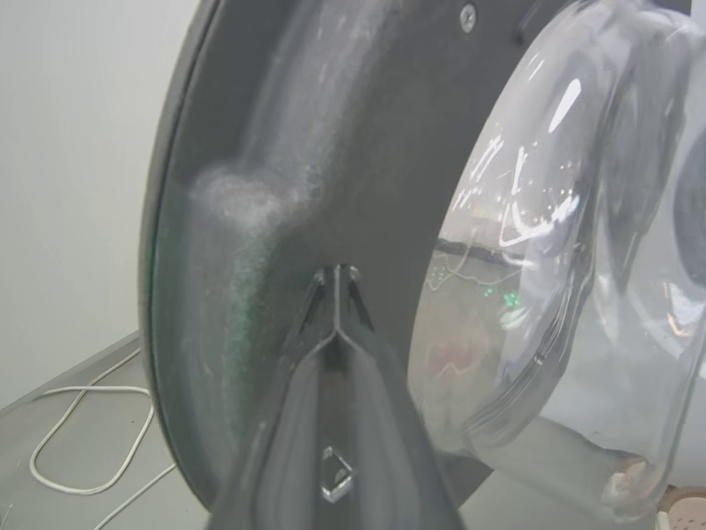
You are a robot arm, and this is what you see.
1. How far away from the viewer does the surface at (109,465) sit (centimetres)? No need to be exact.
65 centimetres
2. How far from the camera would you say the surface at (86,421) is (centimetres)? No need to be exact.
73 centimetres
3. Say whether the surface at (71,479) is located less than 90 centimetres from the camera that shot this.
Yes
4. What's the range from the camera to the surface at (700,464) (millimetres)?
494 millimetres
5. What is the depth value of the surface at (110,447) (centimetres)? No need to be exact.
68 centimetres
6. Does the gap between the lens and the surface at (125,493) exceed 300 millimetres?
Yes
